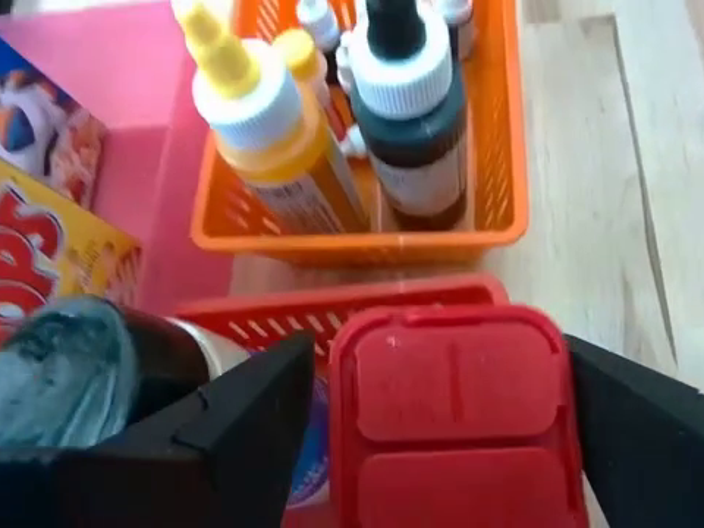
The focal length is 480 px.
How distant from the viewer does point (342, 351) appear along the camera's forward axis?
0.092 meters

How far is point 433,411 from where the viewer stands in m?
0.086

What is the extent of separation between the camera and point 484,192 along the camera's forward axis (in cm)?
18.7

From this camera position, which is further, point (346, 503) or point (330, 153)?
point (330, 153)

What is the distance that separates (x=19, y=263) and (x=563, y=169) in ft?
0.679

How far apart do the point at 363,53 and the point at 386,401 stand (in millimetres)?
89

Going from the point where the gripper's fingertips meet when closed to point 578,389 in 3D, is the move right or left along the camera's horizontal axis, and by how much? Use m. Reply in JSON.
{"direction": "right", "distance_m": 0.026}

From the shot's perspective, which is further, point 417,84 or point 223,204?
point 223,204

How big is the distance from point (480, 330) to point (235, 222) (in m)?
0.122

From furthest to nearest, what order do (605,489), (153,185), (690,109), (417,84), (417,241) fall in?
(153,185) > (690,109) > (417,241) > (417,84) > (605,489)

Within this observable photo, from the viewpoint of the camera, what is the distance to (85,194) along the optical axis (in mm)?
248

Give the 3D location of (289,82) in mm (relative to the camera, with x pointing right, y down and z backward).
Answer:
(-17, -50, -132)

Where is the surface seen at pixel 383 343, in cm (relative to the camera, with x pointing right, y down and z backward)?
(0.6, 1.5, -9.1)

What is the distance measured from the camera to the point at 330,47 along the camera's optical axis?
217 mm

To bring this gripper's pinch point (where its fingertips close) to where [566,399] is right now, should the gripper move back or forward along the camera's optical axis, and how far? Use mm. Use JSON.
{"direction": "back", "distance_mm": 21}

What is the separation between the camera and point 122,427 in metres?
0.084

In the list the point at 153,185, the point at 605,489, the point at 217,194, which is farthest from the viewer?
the point at 153,185

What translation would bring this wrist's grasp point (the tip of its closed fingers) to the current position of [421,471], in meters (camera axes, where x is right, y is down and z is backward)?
(-0.007, 0.017, 0.024)

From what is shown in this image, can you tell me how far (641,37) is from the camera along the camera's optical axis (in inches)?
8.53

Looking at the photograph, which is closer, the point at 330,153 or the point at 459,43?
the point at 330,153

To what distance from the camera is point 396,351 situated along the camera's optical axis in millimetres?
91

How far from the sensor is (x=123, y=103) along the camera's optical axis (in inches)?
9.97

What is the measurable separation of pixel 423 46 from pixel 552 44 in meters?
0.143

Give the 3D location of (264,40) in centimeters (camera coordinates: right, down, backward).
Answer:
(-3.7, -9.6, -20.7)

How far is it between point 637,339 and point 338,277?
0.409 feet

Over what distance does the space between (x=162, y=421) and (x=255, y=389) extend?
0.016m

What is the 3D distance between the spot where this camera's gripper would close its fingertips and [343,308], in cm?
4.6
